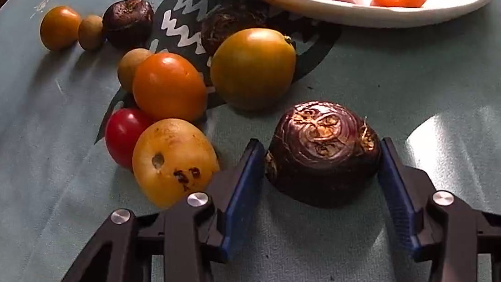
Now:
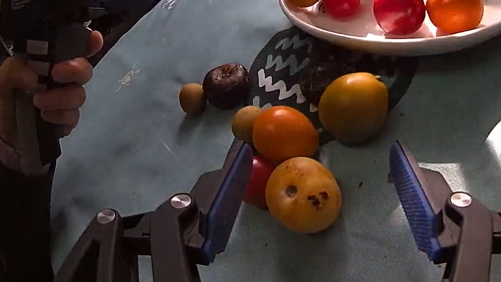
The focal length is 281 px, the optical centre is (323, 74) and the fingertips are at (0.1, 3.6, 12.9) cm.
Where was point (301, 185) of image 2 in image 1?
[170, 155]
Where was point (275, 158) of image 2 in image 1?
[154, 115]
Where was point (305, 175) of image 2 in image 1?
[175, 143]
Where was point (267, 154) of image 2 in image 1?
[145, 108]
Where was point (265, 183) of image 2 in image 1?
[134, 145]
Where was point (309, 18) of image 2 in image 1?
out of view
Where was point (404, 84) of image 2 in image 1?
[320, 53]
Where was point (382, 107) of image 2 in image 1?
[286, 75]
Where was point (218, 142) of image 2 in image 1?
[105, 86]
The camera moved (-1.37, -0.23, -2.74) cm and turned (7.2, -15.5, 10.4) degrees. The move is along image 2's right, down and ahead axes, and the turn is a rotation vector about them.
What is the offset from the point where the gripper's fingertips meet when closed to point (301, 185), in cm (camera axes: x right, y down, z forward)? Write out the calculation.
In image 1: (170, 155)
Lens distortion: too large to triangulate
Depth by eye ≈ 12.2 cm
Right of the camera ≈ -1.0 cm
Down from the camera ≈ 5.1 cm
From the fingertips = (right, down, depth) - fingertips = (-1.0, 5.1, 12.2) - (0.1, 3.6, 12.9) = (-1.1, 1.5, -0.7) cm
Between the fingers? maybe
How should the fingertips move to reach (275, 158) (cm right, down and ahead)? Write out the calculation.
In image 1: (154, 115)
Lens distortion: too large to triangulate
Depth by eye ≈ 15.3 cm
Right of the camera ≈ -2.7 cm
Down from the camera ≈ 4.8 cm
From the fingertips = (right, down, depth) - fingertips = (-2.7, 4.8, 15.3) - (0.1, 3.6, 12.9) = (-2.8, 1.2, 2.4) cm
Between the fingers? no
